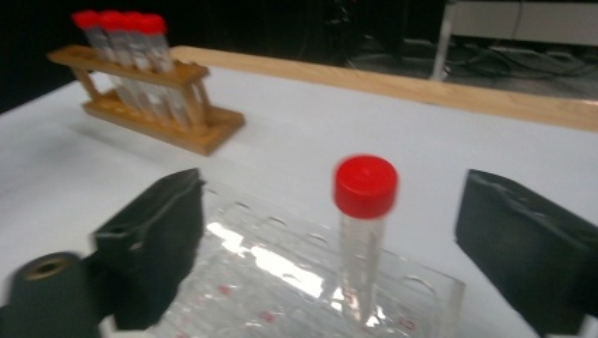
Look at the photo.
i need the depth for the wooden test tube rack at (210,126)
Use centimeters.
34.0
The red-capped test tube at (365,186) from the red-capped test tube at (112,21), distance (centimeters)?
31.2
